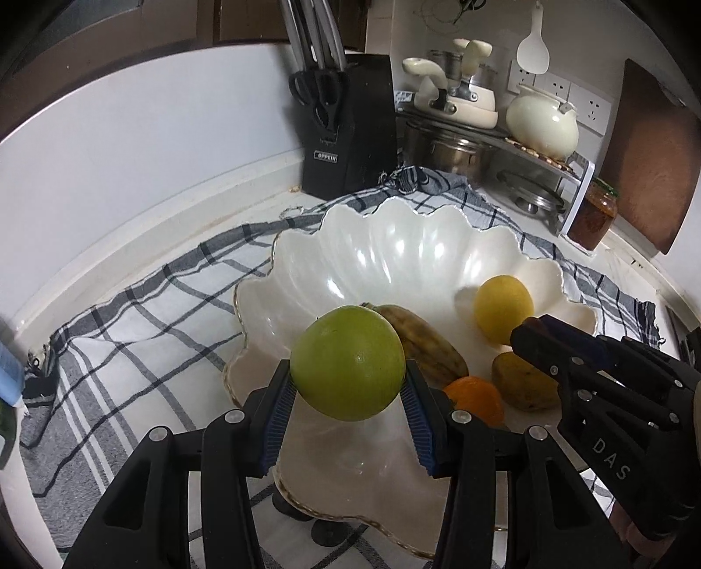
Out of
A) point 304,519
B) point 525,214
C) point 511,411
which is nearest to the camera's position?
point 304,519

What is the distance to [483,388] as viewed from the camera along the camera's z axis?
143 millimetres

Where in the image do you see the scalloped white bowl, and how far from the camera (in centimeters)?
(394,249), 25.7 centimeters

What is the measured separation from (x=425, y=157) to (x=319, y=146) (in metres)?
0.224

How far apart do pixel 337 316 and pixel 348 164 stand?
0.307 m

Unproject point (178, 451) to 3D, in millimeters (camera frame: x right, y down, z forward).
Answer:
(-52, 48, 62)

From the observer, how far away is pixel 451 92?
0.352 meters

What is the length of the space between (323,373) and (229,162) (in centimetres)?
34.9

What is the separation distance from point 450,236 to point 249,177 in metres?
0.285

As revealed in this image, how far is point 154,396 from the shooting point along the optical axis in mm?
168

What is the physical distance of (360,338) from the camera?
95 millimetres

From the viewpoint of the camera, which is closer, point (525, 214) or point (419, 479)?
point (419, 479)

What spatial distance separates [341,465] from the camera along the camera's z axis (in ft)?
0.433

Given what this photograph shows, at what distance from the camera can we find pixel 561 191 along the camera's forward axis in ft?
1.453

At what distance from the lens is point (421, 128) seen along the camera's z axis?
16.80 inches

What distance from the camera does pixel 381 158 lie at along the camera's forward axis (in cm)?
39.0

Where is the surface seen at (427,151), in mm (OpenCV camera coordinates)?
(151, -278, 442)

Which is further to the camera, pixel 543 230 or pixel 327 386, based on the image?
pixel 543 230
